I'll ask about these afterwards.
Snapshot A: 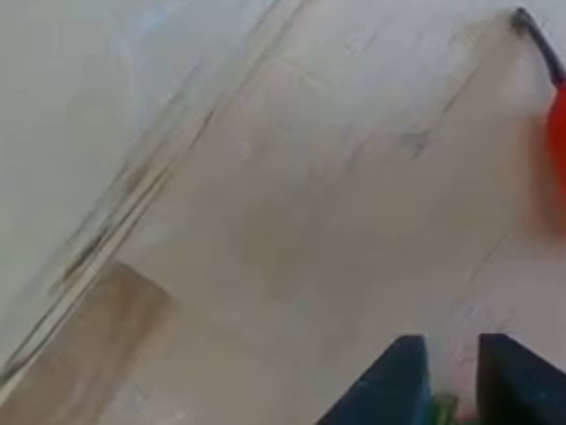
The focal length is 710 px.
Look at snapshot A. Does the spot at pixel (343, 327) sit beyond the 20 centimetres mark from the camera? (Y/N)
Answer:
N
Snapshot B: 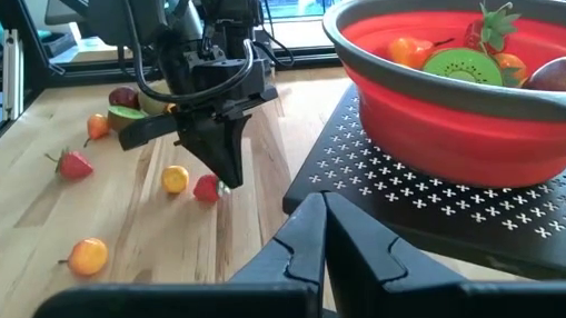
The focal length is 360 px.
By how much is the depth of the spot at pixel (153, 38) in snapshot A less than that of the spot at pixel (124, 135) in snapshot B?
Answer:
22.2 centimetres
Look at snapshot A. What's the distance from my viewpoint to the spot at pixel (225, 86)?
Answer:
11.5 centimetres
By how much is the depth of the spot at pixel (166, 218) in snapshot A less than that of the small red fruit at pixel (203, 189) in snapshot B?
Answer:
29.6 centimetres
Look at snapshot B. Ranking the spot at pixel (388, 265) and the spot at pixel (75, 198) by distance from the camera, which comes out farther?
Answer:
the spot at pixel (75, 198)
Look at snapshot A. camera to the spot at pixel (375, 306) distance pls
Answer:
12.1 centimetres
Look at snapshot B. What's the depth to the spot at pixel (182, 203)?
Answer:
41.2 centimetres
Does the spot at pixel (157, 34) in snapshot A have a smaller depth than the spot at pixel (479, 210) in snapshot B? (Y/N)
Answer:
Y
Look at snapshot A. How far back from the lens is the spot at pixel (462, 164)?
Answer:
12.0 centimetres
